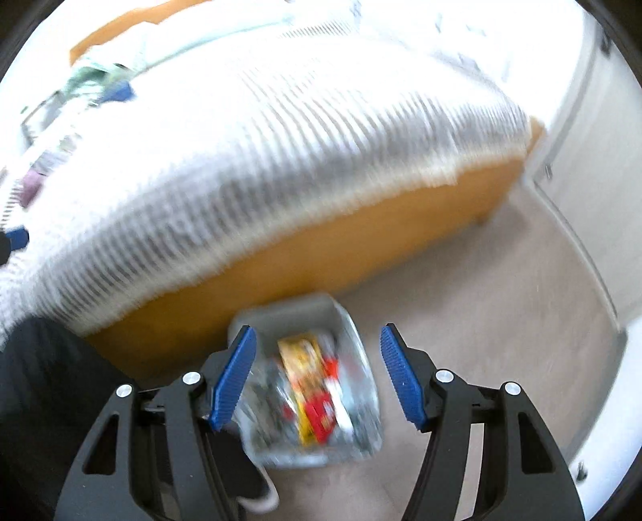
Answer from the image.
The camera sees the bin @ x=305, y=311 at a depth of 0.440 meters.
Taking the spot at x=257, y=142 as the reference, the wrappers @ x=309, y=381 is farther away by 0.220 meters.
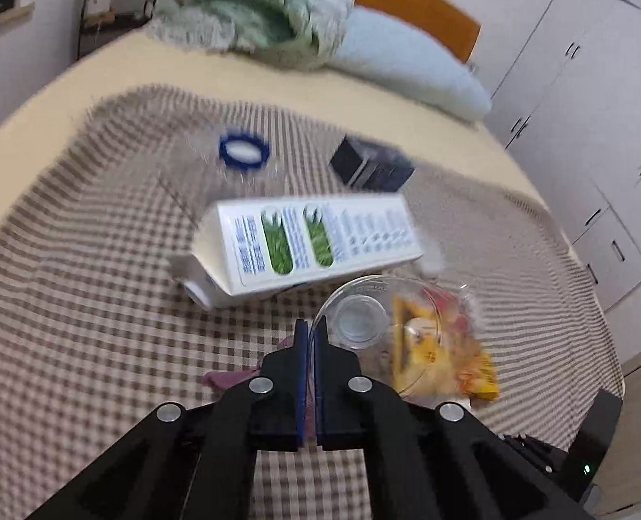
The camera sees the yellow snack packet @ x=447, y=354 at a depth of 0.225 meters.
Taking the blue-rimmed lid @ x=244, y=152 as the reference, the green blanket @ x=260, y=13 is farther away by 0.326 meters.
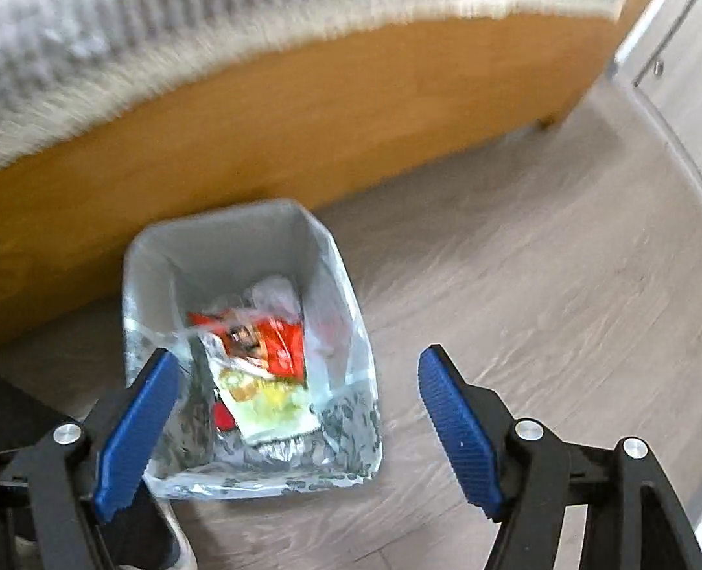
The camera sees the crumpled plastic bag @ x=276, y=289 at a depth of 0.482 meters.
Taking the bed @ x=276, y=117 as the reference, the floor @ x=529, y=285 is farther away by 0.310 meters.
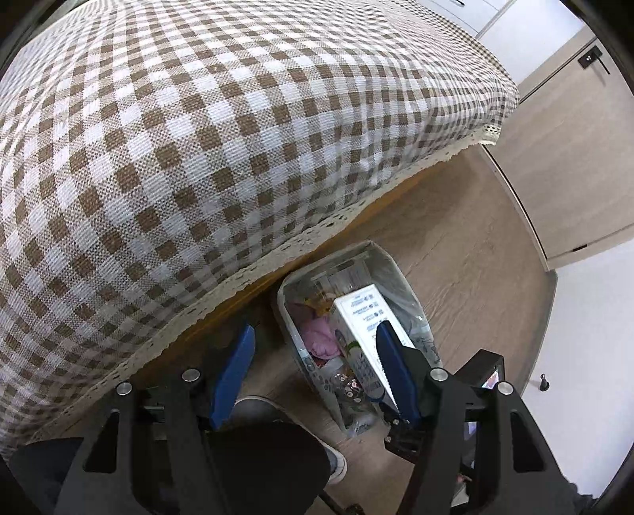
The camera sees the spot at x=458, y=388 at a depth of 0.067 meters.
Taking the spot at x=396, y=357 as the reference, the spot at x=471, y=269 is farther away by 0.613 meters.
